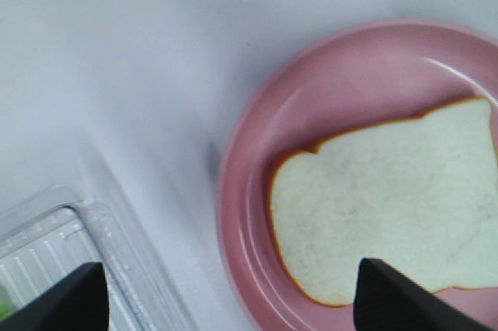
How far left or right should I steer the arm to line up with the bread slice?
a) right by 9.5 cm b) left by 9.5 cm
a
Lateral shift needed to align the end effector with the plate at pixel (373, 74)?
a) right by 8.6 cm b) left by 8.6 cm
a
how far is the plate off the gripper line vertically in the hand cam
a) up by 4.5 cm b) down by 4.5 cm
a
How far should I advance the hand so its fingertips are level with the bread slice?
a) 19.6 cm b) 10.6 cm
b
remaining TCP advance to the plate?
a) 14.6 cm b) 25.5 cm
a
